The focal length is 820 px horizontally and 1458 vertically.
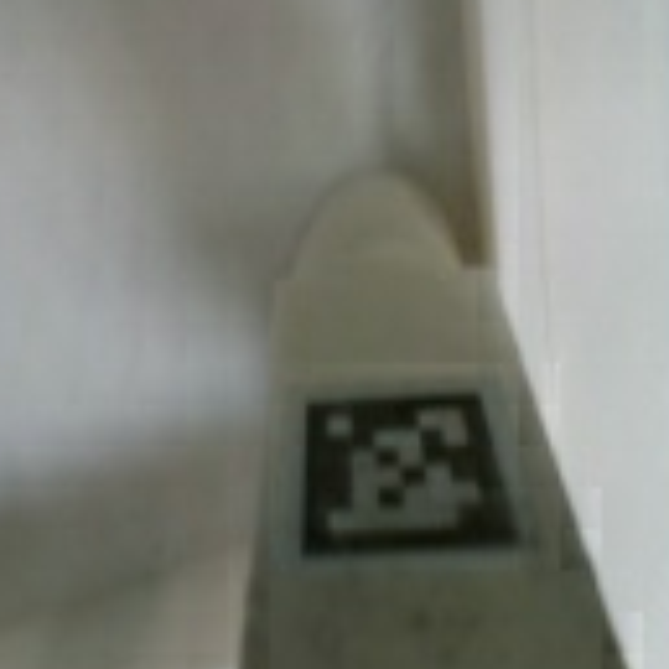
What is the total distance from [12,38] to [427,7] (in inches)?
2.72

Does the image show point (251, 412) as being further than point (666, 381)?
Yes

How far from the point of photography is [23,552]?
0.155m

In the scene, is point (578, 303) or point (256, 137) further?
point (256, 137)

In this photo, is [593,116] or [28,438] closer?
[593,116]

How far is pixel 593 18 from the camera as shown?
113 mm

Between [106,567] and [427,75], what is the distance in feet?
0.258

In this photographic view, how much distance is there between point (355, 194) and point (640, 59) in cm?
4.8

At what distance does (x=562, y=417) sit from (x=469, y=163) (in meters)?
0.031

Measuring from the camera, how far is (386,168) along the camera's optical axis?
0.465 ft

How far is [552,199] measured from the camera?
118 millimetres

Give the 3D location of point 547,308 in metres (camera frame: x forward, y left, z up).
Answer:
(0.121, -0.032, 0.002)

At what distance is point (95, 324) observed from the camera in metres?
0.147

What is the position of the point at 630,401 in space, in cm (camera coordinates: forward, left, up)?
(12.3, -4.5, -0.6)

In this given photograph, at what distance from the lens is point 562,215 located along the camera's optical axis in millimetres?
118

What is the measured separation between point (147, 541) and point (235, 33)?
0.056 metres

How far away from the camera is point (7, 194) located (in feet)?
0.471

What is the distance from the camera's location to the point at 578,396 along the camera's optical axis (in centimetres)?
12.3

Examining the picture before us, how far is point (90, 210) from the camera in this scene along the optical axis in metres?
0.144

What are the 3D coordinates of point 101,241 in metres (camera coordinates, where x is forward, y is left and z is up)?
(0.145, 0.041, 0.009)

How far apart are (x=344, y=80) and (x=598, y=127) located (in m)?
0.044
